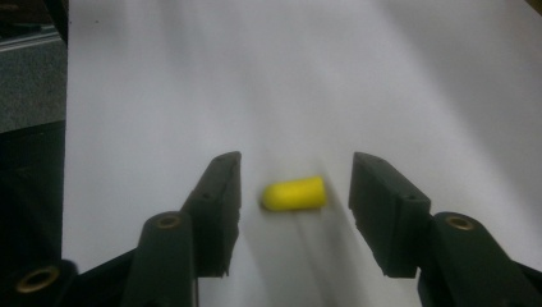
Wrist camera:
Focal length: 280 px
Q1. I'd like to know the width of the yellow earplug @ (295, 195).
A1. 0.011 m or so.

